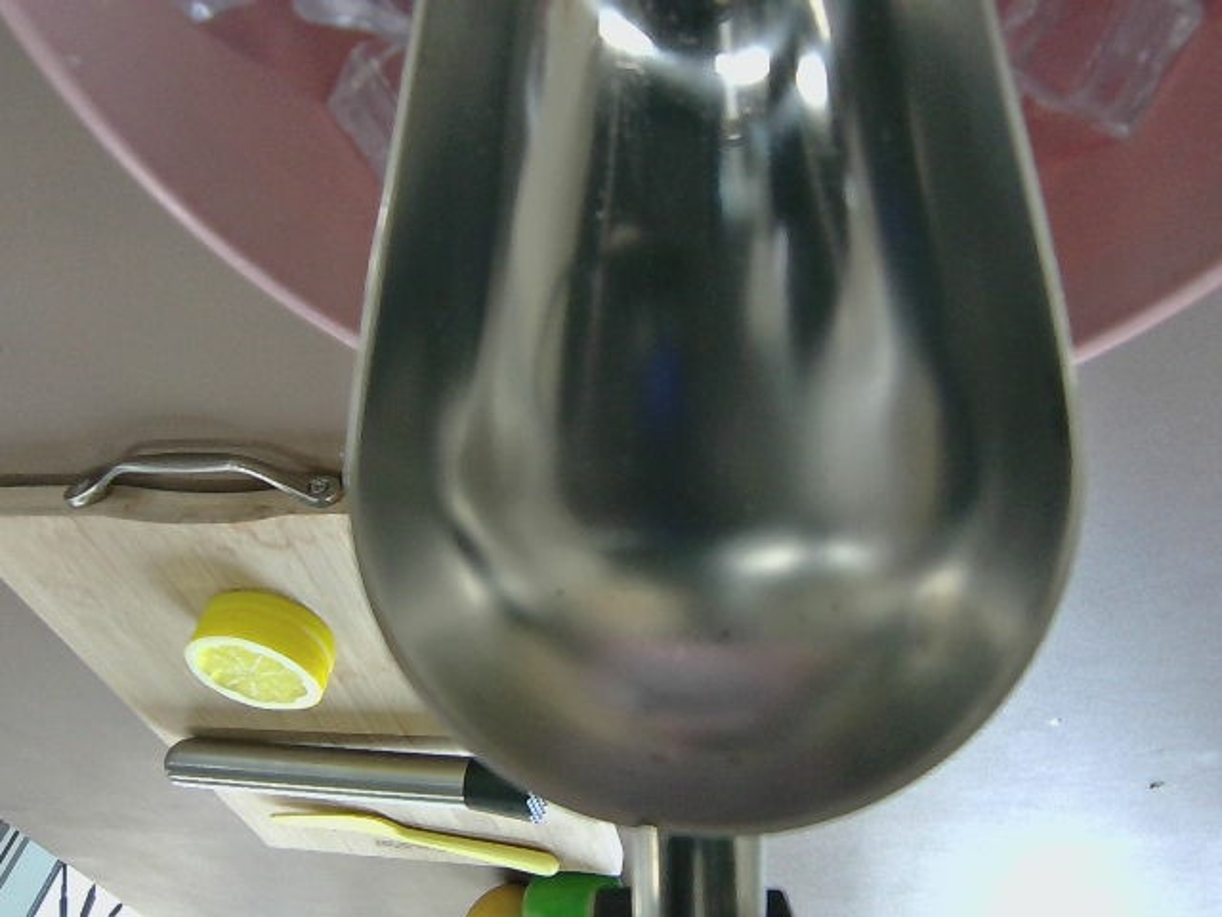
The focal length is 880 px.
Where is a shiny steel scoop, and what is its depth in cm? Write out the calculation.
Position in the image: (596, 363)
Edge pixels: (358, 416), (1070, 416)
Size in the image = 1070 - 358 = 712 px
Real size ≈ 10.2 cm
Distance = focal length · real size / size in the image = 880 · 10.2 / 712 = 12.6 cm
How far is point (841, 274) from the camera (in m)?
0.123
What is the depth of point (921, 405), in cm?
12.1
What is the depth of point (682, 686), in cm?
11.9
